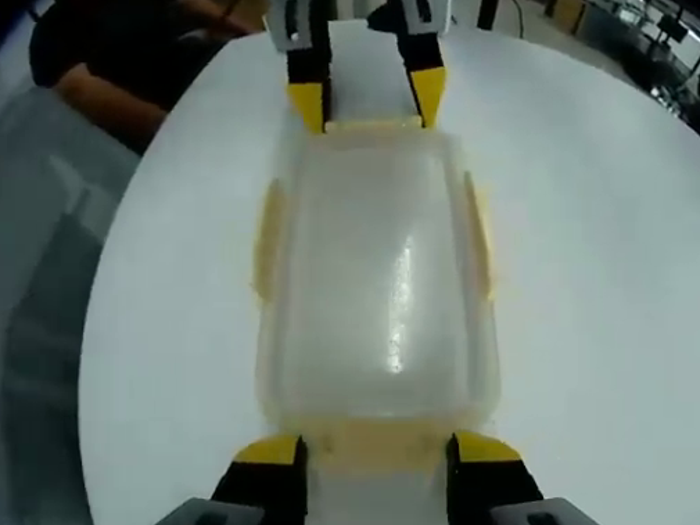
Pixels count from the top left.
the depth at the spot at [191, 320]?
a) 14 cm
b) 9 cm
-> a
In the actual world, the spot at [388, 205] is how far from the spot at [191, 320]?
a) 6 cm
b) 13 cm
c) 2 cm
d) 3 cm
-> b
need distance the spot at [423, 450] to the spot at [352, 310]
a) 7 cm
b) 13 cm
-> a
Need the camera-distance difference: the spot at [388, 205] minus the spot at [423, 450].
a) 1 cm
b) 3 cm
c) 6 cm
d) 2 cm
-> c
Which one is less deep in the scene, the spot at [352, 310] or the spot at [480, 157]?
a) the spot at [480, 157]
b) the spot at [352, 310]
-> b
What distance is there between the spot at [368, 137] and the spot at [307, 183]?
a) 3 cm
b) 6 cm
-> b
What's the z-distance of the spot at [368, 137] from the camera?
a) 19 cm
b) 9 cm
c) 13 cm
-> a
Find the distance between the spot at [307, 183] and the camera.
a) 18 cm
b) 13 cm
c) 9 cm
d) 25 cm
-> a
